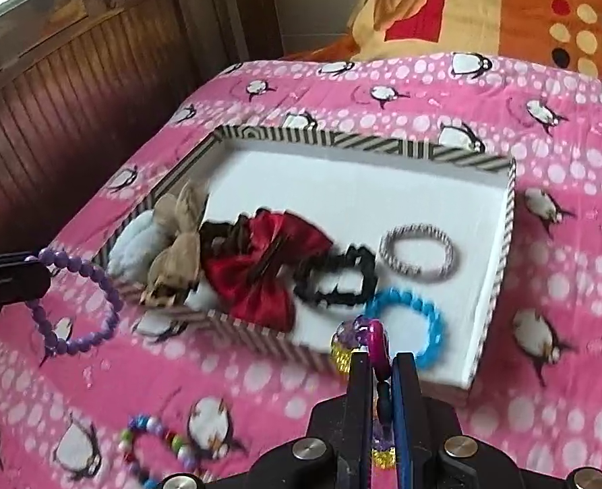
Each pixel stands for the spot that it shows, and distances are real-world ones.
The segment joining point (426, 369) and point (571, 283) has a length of fourteen centimetres.
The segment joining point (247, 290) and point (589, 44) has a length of fifty-three centimetres.
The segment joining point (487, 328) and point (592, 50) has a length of forty-six centimetres.
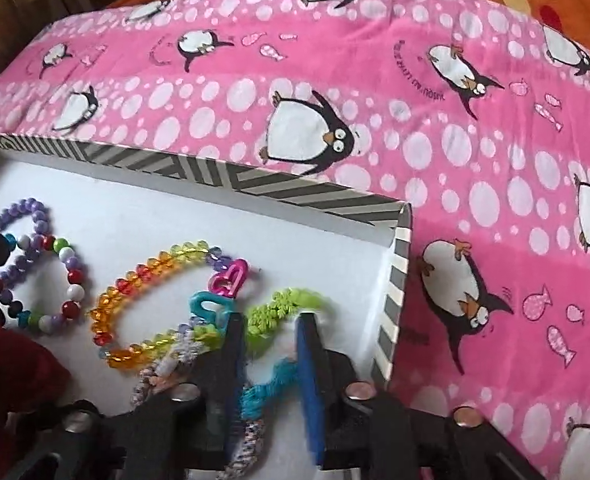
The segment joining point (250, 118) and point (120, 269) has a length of eleven centimetres.
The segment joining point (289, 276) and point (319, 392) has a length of eight centimetres.
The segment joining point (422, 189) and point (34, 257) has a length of twenty-three centimetres.
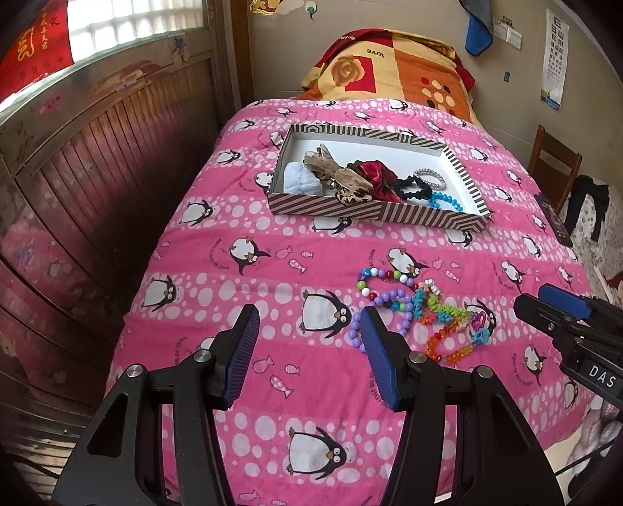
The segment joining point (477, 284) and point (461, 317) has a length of seven centimetres.
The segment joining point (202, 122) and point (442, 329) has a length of seventy-two centimetres.
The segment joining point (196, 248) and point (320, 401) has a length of twenty-three centimetres.
